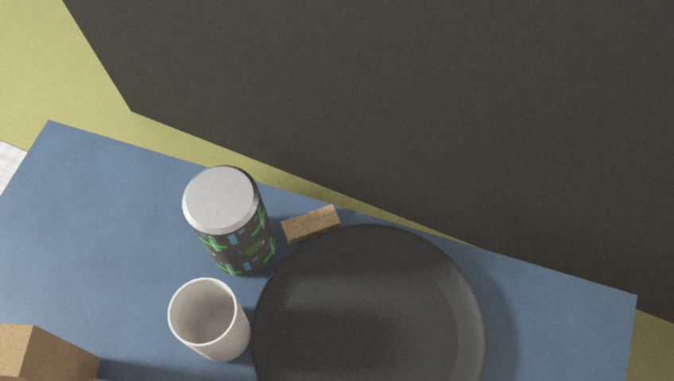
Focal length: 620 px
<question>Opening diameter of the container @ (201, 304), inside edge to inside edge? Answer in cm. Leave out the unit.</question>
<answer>6</answer>
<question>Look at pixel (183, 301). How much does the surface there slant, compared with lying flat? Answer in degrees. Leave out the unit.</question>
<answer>89</answer>
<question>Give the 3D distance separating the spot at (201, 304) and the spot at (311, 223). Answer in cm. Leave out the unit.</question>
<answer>13</answer>
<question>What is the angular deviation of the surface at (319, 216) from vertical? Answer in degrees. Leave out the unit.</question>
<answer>90</answer>
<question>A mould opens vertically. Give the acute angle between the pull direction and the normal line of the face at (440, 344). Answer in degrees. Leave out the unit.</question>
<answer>0</answer>
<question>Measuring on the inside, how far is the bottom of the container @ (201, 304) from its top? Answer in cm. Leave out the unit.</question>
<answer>8</answer>
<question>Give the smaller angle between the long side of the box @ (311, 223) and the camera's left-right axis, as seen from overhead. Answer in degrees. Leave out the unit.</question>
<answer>20</answer>
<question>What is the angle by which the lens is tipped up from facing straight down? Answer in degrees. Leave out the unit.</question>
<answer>26</answer>
